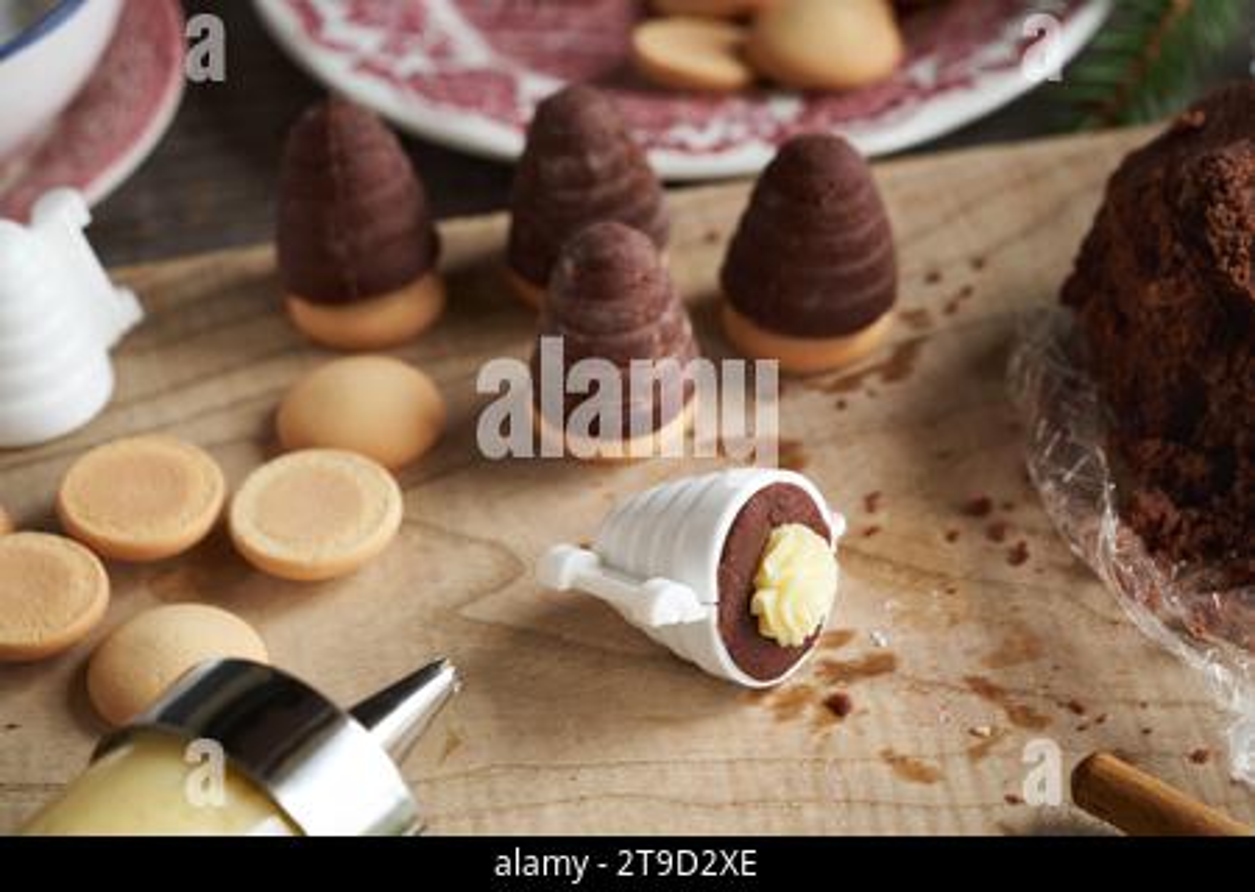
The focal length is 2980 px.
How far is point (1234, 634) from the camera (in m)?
0.576
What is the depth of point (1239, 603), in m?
0.578
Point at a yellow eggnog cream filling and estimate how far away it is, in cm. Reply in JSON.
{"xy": [793, 586], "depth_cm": 55.1}
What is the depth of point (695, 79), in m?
0.713
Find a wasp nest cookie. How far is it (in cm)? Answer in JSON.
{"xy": [355, 232], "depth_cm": 61.6}
